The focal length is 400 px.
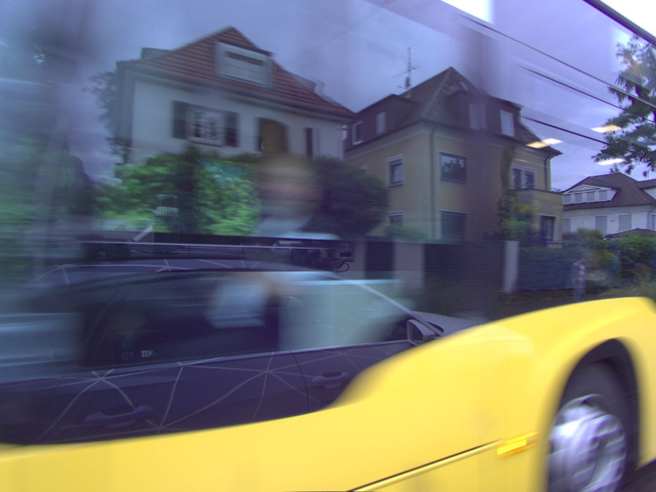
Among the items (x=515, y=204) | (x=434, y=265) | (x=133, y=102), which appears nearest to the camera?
(x=133, y=102)

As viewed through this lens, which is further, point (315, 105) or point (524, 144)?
point (524, 144)

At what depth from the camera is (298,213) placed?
166cm

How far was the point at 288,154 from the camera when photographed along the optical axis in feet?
5.03

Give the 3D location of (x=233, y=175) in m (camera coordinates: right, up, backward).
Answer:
(-0.25, 0.18, -1.07)

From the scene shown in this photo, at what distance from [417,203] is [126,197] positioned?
1.08 metres

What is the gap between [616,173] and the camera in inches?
229

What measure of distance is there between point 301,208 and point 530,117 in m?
1.07

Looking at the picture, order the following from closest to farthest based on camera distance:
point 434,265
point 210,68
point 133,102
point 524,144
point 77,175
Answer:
point 210,68, point 133,102, point 434,265, point 77,175, point 524,144

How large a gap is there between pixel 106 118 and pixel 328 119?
60 centimetres

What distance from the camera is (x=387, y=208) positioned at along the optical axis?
177 cm

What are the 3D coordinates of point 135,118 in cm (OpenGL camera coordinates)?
(-51, 32, -108)

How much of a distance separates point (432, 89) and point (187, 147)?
2.60 feet

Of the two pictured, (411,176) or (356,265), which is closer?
(356,265)

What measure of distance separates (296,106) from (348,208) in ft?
1.49

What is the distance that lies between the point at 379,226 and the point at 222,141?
893 millimetres

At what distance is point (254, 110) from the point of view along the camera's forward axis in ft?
3.61

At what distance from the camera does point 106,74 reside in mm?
1036

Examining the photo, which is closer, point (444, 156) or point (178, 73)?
point (178, 73)

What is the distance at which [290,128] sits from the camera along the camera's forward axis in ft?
4.24

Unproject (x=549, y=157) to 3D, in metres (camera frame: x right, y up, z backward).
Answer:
(2.77, 1.06, -5.00)

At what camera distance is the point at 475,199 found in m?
1.58

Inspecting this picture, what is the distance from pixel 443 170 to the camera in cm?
157
